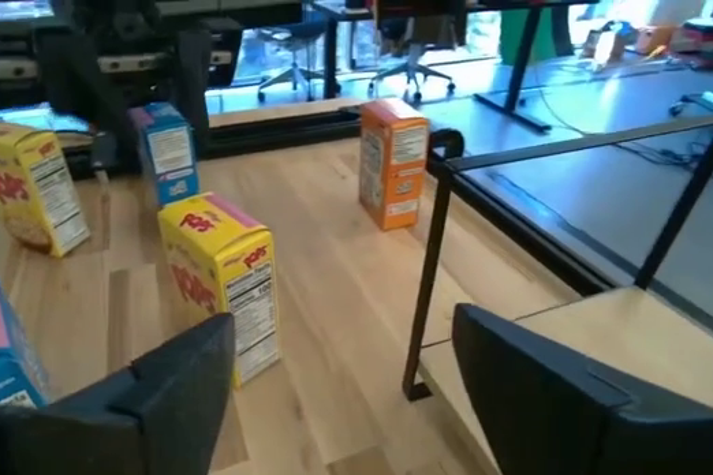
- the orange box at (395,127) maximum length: 5.3 inches.
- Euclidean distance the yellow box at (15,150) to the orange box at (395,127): 13.5 inches.
